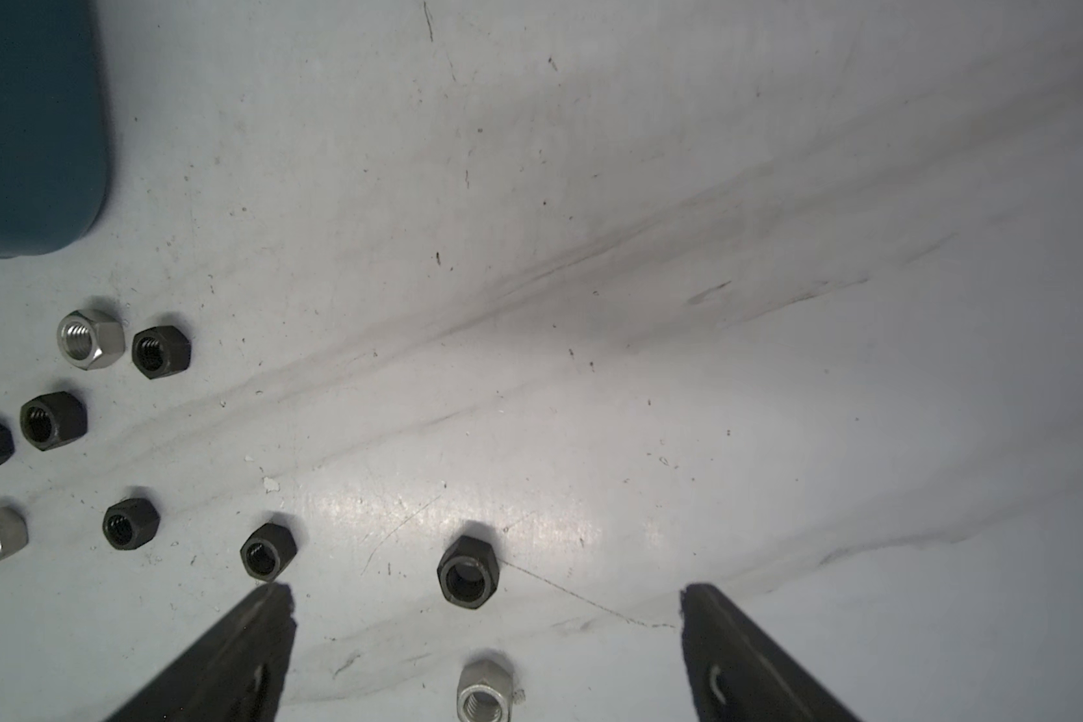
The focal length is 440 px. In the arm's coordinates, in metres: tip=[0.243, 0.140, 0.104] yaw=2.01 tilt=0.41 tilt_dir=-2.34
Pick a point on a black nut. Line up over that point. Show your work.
Black nut: at (471, 565)
Going straight down, the gripper lands at: (524, 470)
Gap right in the image ≈ -0.023 m
Gap up in the image ≈ -0.041 m
Image right, in the arm's axes = (cos(yaw), sin(yaw)) = (cos(2.01), sin(2.01)) = (-0.425, 0.905)
Image up, in the arm's axes = (-sin(yaw), cos(yaw)) = (-0.905, -0.425)
Move = gap right * image right + gap up * image up = -0.023 * (-0.425, 0.905) + (-0.041) * (-0.905, -0.425) = (0.047, -0.003) m
New position = tip + move = (0.243, 0.140) + (0.047, -0.003) = (0.290, 0.137) m
Length of the move = sqrt(0.047^2 + (-0.003)^2) = 0.047 m
Lined up already (within 0.02 m)? 0.047 >= 0.02, so no
